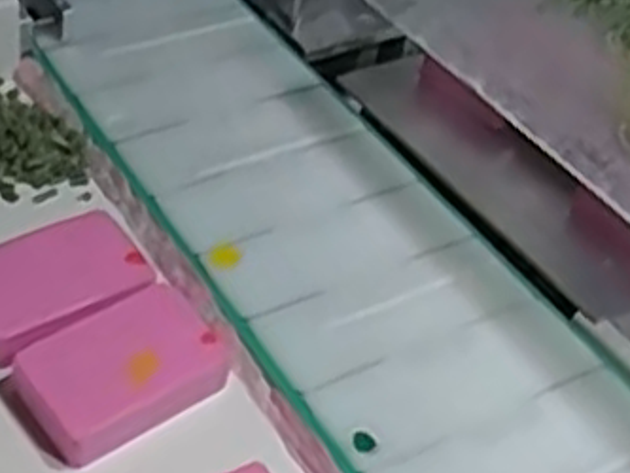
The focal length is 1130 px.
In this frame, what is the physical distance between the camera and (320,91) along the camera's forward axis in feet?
1.824

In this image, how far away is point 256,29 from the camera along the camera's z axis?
58.2cm

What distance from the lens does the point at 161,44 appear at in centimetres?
55.7

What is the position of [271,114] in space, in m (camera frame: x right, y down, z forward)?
(-0.021, -0.057, 0.534)

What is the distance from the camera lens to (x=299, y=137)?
0.524 metres

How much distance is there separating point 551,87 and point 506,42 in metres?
0.031

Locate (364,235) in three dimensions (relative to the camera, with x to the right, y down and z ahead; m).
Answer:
(0.020, -0.001, 0.482)

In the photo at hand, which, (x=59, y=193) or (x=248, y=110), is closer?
(x=59, y=193)

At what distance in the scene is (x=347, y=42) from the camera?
23.44 inches

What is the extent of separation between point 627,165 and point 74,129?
0.793 ft

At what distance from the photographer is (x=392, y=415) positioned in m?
0.414

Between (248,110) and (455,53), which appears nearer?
(455,53)

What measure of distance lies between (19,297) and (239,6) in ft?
0.819

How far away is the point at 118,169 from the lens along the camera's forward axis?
1.615 ft

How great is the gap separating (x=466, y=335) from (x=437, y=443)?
0.055 metres

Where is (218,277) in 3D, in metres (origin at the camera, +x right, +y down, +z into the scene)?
(-0.038, 0.016, 0.451)

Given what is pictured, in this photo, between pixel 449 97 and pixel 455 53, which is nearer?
pixel 455 53

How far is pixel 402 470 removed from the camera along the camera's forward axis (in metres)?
0.399

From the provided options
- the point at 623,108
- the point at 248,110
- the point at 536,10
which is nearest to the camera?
the point at 623,108

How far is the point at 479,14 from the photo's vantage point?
45.6 centimetres

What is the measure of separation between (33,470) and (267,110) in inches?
8.64

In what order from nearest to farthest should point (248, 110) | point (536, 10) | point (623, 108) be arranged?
point (623, 108) < point (536, 10) < point (248, 110)

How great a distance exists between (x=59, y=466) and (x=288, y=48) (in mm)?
271
